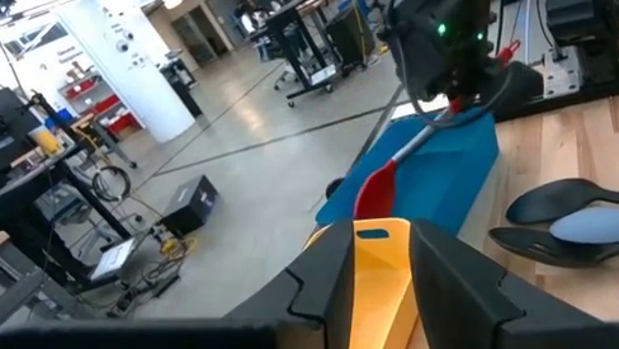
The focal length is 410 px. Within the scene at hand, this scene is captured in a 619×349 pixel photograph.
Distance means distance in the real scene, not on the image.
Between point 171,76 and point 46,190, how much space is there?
3.506 metres

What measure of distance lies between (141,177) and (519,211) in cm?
550.0

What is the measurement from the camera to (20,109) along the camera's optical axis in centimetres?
290.4

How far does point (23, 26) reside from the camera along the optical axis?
4.968 meters

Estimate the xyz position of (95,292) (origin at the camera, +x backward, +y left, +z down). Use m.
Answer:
(-3.268, 1.610, 0.893)

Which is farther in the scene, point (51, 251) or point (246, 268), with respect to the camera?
point (51, 251)

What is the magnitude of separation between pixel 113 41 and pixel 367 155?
5.760 metres

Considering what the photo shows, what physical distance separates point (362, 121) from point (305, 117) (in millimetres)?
955

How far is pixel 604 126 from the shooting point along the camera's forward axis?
0.507 metres

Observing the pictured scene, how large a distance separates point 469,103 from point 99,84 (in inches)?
244.83

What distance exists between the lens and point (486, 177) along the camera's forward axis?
555 mm

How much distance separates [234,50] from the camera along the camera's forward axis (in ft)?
21.208

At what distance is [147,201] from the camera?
4.612m

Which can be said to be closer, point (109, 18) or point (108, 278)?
point (108, 278)

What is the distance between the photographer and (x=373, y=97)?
11.932ft

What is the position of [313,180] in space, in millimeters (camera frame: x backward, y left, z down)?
(-2945, -40, 44)

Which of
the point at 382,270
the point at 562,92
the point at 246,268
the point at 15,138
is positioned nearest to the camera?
the point at 382,270

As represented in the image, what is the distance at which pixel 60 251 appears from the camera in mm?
3065

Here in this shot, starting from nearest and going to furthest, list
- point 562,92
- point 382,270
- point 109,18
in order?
point 382,270 → point 562,92 → point 109,18

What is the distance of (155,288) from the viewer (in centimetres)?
289.3

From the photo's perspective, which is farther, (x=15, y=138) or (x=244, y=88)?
(x=244, y=88)

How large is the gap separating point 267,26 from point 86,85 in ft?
9.819

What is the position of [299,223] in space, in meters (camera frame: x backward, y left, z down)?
(-2.575, 0.052, 0.305)
